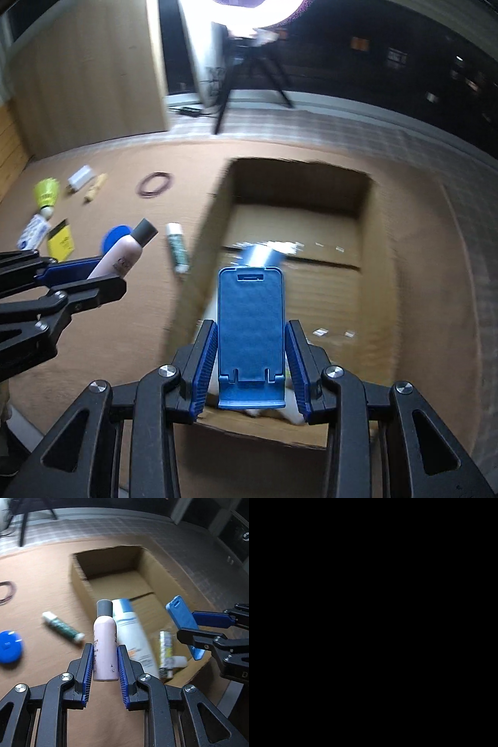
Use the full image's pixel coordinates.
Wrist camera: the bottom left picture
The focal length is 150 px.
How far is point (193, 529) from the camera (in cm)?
84.9
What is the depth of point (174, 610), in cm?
15.4
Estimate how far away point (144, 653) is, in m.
0.198
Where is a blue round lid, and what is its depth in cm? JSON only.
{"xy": [7, 646], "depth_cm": 17.7}
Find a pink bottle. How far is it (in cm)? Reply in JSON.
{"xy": [105, 645], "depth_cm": 11.1}
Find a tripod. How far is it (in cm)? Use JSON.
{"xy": [26, 513], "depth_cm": 28.2}
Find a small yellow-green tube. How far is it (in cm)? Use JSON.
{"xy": [165, 645], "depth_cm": 23.3}
